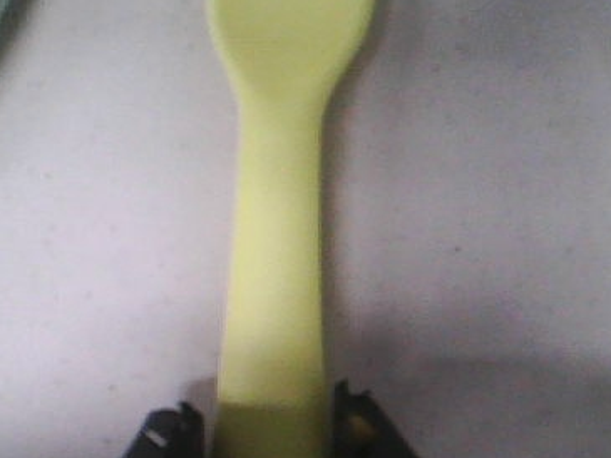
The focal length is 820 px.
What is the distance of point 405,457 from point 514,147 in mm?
62

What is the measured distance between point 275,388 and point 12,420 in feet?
0.159

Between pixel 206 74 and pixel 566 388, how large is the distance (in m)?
0.078

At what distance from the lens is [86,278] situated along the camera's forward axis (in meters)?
0.136

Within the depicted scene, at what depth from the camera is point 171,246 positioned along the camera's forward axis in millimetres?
136

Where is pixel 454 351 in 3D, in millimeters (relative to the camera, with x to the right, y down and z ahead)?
(24, 20, 137)

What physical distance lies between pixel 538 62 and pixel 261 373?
68mm

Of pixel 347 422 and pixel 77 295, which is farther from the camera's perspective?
pixel 77 295

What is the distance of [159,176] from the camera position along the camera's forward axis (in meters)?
0.137

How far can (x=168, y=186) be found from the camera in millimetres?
137

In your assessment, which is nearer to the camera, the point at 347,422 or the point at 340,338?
the point at 347,422

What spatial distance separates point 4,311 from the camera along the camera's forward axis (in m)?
0.136

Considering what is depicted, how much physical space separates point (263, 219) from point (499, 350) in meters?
0.045

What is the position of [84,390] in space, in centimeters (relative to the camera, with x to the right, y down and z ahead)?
(-3.7, 2.7, 13.5)

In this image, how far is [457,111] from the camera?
5.44 inches

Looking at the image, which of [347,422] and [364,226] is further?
[364,226]

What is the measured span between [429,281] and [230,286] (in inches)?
1.29

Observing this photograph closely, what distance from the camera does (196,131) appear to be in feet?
0.447

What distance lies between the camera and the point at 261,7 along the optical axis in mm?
132

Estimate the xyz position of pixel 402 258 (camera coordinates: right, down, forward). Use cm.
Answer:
(1.6, 0.5, 13.6)

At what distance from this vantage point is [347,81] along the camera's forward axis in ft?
0.448
